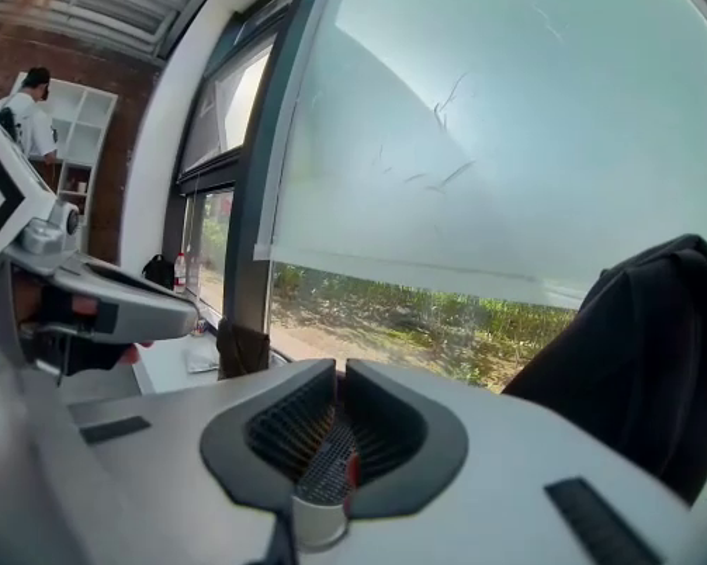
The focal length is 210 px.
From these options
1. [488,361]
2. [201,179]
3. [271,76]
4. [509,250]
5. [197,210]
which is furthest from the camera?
[197,210]

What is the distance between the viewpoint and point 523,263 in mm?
320

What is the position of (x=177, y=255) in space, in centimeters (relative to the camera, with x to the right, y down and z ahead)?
(-107.5, -14.5, 105.7)

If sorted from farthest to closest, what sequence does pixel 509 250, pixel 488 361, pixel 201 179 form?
pixel 201 179
pixel 488 361
pixel 509 250

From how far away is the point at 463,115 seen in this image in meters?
0.336

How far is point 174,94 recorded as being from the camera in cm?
75.4

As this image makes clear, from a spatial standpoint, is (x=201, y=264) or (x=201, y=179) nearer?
(x=201, y=179)

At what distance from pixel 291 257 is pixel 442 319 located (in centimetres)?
42.5

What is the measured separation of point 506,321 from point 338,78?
2.559 feet

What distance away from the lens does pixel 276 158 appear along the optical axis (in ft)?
1.858

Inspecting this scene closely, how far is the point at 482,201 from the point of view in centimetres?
34.2

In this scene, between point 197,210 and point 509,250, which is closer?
point 509,250

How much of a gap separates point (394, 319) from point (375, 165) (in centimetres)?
35.8

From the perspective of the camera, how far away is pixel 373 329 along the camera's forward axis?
1.664 feet

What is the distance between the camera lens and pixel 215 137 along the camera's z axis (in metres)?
1.050

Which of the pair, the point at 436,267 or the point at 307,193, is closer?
the point at 436,267

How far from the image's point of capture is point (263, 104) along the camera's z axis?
474 mm

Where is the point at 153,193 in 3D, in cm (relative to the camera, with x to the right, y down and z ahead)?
(-119.6, -50.6, 89.7)

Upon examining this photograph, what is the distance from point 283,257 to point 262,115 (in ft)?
1.442

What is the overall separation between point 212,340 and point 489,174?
979mm

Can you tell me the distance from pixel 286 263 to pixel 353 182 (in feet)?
1.005

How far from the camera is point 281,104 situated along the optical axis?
0.518 m

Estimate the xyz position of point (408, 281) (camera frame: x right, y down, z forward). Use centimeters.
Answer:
(11.3, 0.0, 43.3)
